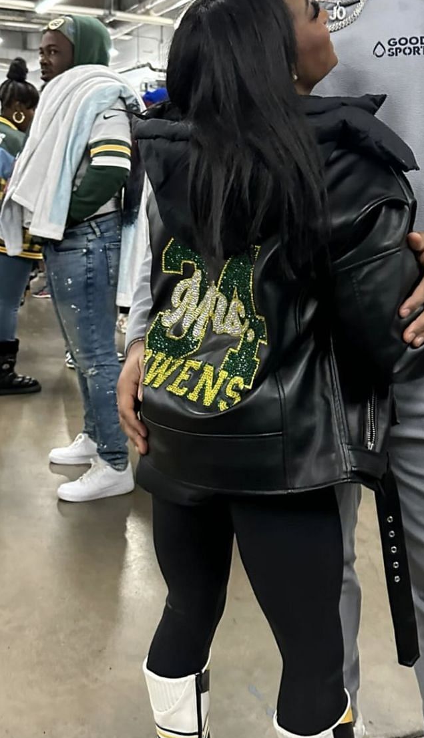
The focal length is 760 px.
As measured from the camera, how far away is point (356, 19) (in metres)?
0.99

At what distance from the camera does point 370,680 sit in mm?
1641

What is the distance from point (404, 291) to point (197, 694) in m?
0.60

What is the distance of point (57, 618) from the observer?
1922mm

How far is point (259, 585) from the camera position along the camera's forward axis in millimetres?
900

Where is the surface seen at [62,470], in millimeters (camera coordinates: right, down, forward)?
(-572, 386, 2947)

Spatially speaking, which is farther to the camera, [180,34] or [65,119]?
[65,119]

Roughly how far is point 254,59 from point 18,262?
2.97 metres

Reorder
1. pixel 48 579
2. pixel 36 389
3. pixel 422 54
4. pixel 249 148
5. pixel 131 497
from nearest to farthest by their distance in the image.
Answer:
pixel 249 148 < pixel 422 54 < pixel 48 579 < pixel 131 497 < pixel 36 389

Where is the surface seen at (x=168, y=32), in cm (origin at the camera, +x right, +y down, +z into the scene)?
(-74, -570, 1256)

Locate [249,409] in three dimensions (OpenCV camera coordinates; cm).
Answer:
(4, 4, 82)

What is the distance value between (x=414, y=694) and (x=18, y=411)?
2.50m

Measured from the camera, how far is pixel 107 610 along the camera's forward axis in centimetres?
195

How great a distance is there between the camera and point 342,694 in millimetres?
947

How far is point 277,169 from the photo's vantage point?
742mm

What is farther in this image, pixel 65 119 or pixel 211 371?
pixel 65 119

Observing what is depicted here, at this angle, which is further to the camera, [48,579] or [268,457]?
[48,579]

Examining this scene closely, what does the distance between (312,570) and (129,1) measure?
45.1 ft

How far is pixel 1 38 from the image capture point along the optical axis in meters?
15.6

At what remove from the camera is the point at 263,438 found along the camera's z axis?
82cm

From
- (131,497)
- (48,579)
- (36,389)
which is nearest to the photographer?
(48,579)

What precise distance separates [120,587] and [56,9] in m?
11.7

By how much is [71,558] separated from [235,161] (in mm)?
1713
